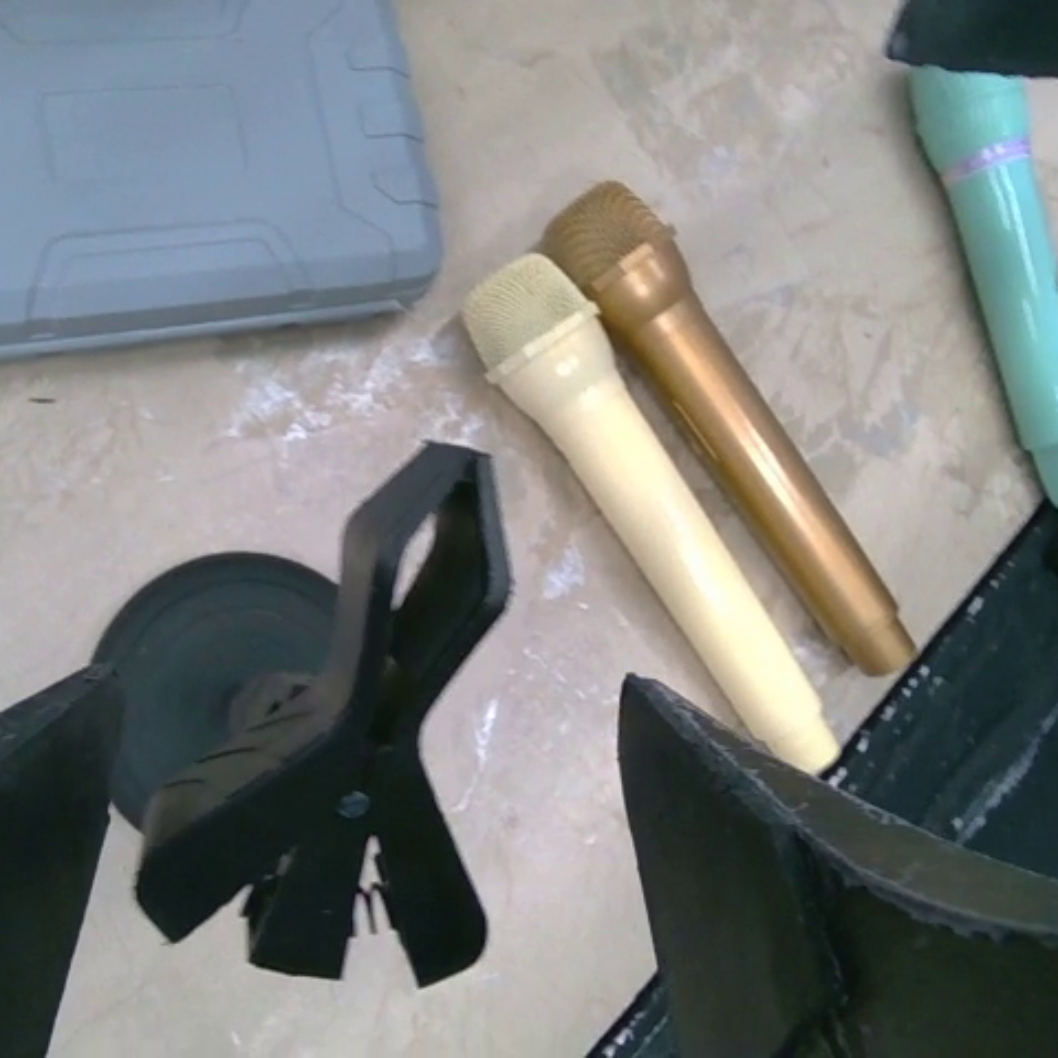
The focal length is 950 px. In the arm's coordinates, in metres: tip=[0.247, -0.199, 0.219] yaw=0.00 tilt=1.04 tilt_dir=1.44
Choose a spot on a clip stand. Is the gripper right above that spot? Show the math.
Clip stand: at (234, 761)
Where the gripper would land: (371, 692)
Error right in the picture ≈ -0.021 m
Error up in the picture ≈ -0.010 m
Picture right, in the arm's axes = (cos(yaw), sin(yaw)) = (cos(0.00), sin(0.00)) = (1.000, 0.000)
Picture up, in the arm's axes = (-sin(yaw), cos(yaw)) = (0.000, 1.000)
Move = error right · picture right + error up · picture up = -0.021 · (1.000, 0.000) + (-0.010) · (0.000, 1.000) = (-0.021, -0.010) m
Goal = tip + move = (0.247, -0.199) + (-0.021, -0.010) = (0.226, -0.209) m
Length of the move = √((-0.021)² + (-0.010)²) = 0.023 m
Lined up (within 0.02 m)? 0.023 ≥ 0.02, so no
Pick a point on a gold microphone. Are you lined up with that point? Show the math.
Gold microphone: at (611, 247)
Where the gripper would land: (371, 692)
Error right in the picture ≈ 0.121 m
Error up in the picture ≈ 0.172 m
Picture right, in the arm's axes = (cos(yaw), sin(yaw)) = (cos(0.00), sin(0.00)) = (1.000, 0.000)
Picture up, in the arm's axes = (-sin(yaw), cos(yaw)) = (0.000, 1.000)
Move = error right · picture right + error up · picture up = 0.121 · (1.000, 0.000) + 0.172 · (0.000, 1.000) = (0.121, 0.172) m
Goal = tip + move = (0.247, -0.199) + (0.121, 0.172) = (0.368, -0.027) m
Length of the move = √(0.121² + 0.172²) = 0.210 m
Lined up (within 0.02 m)? 0.210 ≥ 0.02, so no
